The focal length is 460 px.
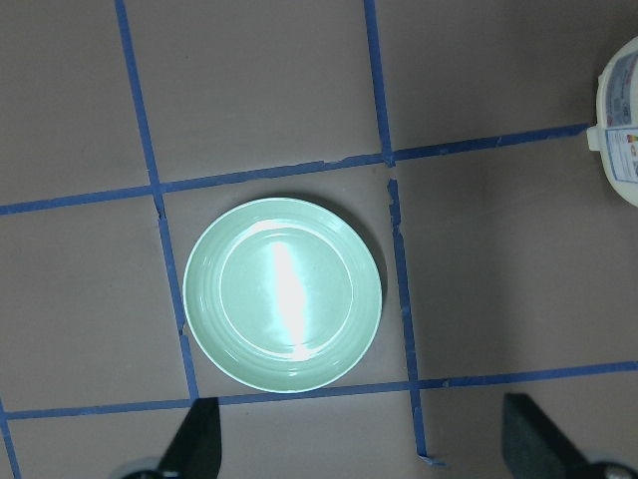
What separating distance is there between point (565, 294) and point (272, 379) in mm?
313

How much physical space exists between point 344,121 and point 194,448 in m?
0.378

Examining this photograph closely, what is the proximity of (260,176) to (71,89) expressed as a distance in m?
0.216

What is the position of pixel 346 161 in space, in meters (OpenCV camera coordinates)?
(0.023, -0.077, 0.460)

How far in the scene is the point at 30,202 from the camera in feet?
1.637

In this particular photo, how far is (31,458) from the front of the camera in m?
0.552

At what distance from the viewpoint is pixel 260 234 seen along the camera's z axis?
1.563 ft

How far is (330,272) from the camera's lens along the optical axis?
47.6 centimetres

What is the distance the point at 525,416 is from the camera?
132 millimetres

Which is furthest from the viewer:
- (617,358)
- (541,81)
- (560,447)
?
(617,358)

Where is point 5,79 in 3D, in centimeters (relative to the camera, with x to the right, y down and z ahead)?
(-33.2, -16.7, 47.9)

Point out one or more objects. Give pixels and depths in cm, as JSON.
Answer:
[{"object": "green plate", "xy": [282, 293], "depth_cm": 48.5}]

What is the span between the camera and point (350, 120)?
1.485 feet

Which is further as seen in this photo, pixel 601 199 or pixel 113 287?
pixel 113 287

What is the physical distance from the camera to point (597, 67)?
42.4cm

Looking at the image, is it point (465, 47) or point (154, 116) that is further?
point (154, 116)

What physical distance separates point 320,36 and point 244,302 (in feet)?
0.914

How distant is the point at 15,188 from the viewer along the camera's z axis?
498 millimetres
